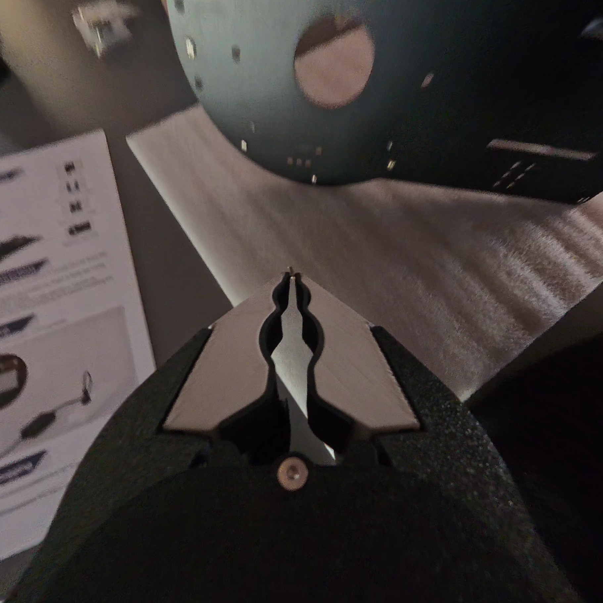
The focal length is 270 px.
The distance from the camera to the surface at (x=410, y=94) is 15cm.
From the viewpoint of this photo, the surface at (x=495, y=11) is 11cm away.
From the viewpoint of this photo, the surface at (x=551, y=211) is 20cm away.
